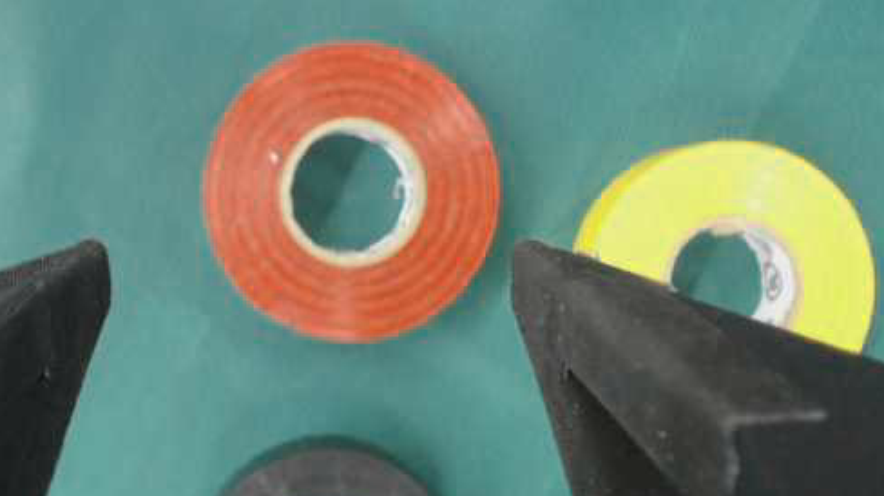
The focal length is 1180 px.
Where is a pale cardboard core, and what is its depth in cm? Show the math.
Location: (363, 127)
Edge pixels: (352, 118), (352, 267)
Span in the image = 267 - 118 = 149 px
Real span ≈ 3.6 cm
Distance = focal length × real span / span in the image = 1180 × 3.6 / 149 = 28.5 cm
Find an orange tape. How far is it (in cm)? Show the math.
Location: (374, 91)
Edge pixels: (313, 333), (391, 47)
Span in the image = √((391 - 313)² + (333 - 47)²) = 296 px
Real span ≈ 7.2 cm
Distance = focal length × real span / span in the image = 1180 × 7.2 / 296 = 28.7 cm
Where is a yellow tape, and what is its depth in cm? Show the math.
Location: (758, 190)
Edge pixels: (617, 177), (874, 271)
Span in the image = √((874 - 617)² + (271 - 177)²) = 274 px
Real span ≈ 6.8 cm
Distance = focal length × real span / span in the image = 1180 × 6.8 / 274 = 29.3 cm
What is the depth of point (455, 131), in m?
0.29
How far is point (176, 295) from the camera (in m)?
0.30
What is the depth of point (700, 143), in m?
0.31
